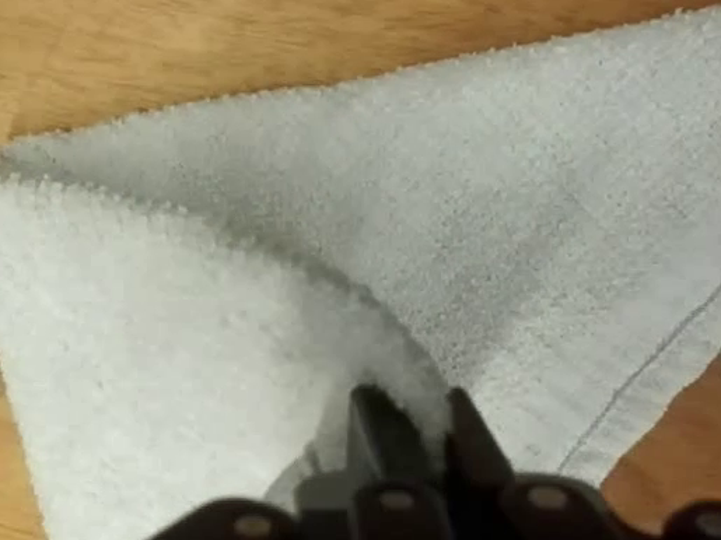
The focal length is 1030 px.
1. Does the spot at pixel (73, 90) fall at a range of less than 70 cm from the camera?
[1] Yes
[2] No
[1] Yes
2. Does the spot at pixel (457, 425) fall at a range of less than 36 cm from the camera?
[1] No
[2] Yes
[2] Yes
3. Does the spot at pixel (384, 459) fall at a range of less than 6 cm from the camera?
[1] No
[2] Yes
[1] No
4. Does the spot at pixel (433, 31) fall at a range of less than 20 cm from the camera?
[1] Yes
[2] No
[2] No
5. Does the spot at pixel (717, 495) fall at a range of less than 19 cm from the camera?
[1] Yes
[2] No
[2] No
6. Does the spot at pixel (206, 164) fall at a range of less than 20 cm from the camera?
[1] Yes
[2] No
[2] No
